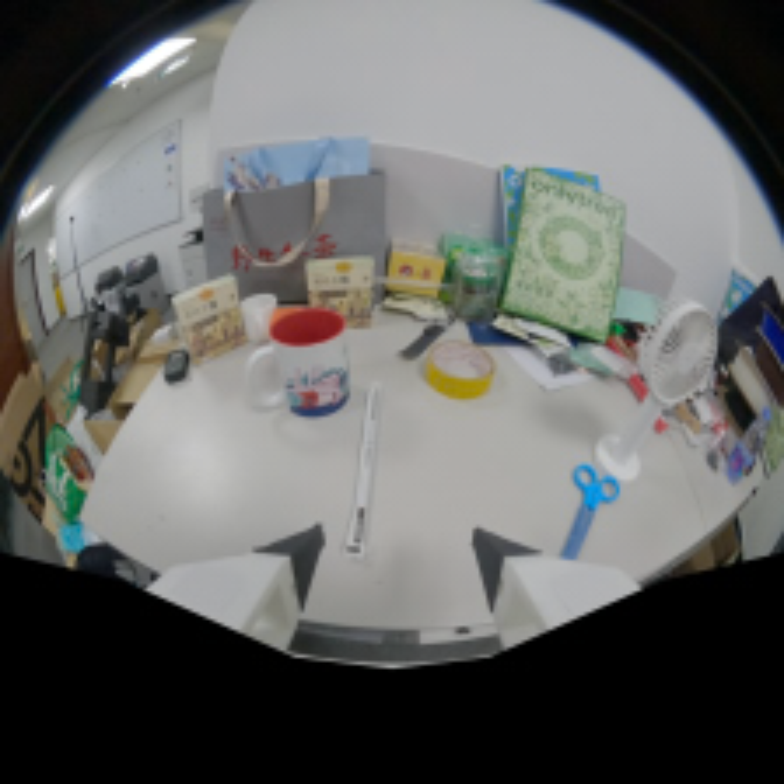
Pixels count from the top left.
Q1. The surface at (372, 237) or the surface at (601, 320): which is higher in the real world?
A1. The surface at (372, 237) is higher.

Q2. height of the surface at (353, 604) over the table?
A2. It's 0.000 m up.

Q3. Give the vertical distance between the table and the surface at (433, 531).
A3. Its height is 0.000 m.

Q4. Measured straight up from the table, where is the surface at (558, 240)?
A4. Its height is 0.172 m.

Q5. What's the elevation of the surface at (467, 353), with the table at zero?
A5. It's 0.017 m up.

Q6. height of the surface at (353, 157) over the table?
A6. It's 0.275 m up.

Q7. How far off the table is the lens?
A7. It's 0.239 m up.

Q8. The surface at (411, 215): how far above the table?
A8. Its height is 0.157 m.

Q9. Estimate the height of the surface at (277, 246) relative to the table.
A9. Its height is 0.133 m.

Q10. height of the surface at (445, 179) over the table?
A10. It's 0.240 m up.

